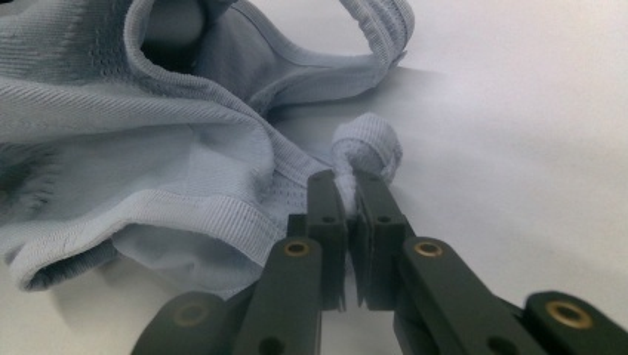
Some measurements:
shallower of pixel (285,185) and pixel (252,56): pixel (285,185)
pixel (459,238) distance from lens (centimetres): 12.8
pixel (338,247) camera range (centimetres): 7.6
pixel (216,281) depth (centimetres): 12.1
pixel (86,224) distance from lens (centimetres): 10.2
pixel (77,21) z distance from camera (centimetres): 9.0
